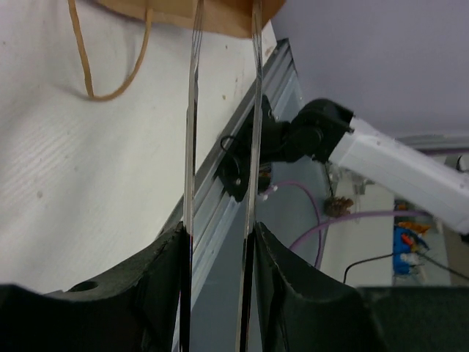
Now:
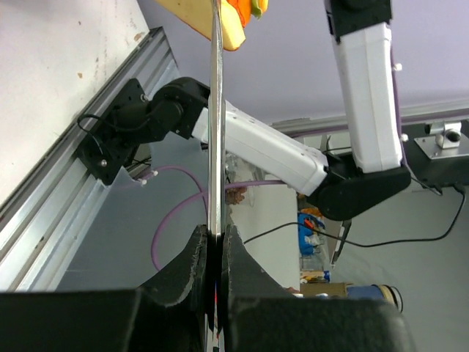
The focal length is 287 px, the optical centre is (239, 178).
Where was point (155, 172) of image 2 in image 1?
[275, 187]
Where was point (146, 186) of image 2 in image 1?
[267, 201]
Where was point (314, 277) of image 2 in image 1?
hidden
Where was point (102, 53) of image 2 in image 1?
[240, 73]
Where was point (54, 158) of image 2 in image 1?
[202, 177]
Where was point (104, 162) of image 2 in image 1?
[238, 180]
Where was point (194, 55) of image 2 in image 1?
[317, 65]
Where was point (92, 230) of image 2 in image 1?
[224, 245]
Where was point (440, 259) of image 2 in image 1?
out of view
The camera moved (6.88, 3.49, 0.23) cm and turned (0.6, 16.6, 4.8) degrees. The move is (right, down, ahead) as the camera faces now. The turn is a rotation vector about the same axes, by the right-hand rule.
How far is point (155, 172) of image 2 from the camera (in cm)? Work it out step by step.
Match in image 1: (275, 187)
Lens distortion: small
Without the rotation = (275, 187) rotated by (-0.6, -16.6, -4.8) degrees = (192, 191)
Parallax in x = 192 − 155 = 37 px
Pixels from centre = 192 − 239 = -47 px
Depth = (focal length × move right − pixels from centre × move ahead) / parallax = (287 × 6.88 − (-47) × 0.23) / 37 = (1974.56 − (-10.81)) / 37 = 1985.37 / 37 = 53.7 cm
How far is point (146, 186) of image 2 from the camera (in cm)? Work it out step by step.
Match in image 1: (267, 201)
Lens distortion: small
Without the rotation = (267, 201) rotated by (-0.6, -16.6, -4.8) degrees = (185, 205)
Parallax in x = 185 − 146 = 39 px
Pixels from centre = 185 − 239 = -54 px
Depth = (focal length × move right − pixels from centre × move ahead) / parallax = (287 × 6.88 − (-54) × 0.23) / 39 = (1974.56 − (-12.42)) / 39 = 1986.98 / 39 = 50.9 cm
